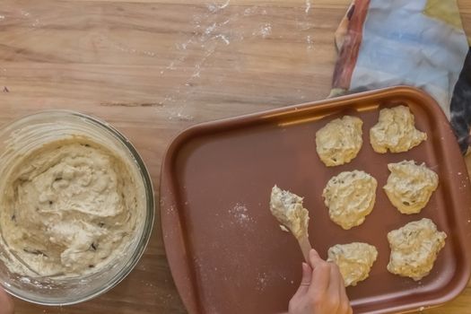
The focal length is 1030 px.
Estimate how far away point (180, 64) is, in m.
1.359
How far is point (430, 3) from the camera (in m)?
1.361
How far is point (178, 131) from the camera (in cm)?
135.8
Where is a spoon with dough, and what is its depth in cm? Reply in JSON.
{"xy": [292, 216], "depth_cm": 128.4}
